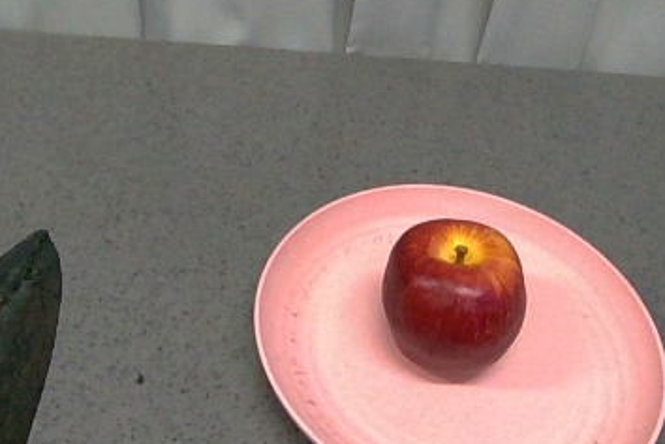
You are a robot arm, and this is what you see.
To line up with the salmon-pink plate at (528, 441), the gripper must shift right.
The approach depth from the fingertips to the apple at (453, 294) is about 205 mm.
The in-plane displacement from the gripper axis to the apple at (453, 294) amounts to 70 mm to the right and 199 mm down.
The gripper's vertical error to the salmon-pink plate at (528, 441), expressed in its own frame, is 270 mm down.
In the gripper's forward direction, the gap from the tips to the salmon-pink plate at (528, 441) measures 172 mm.
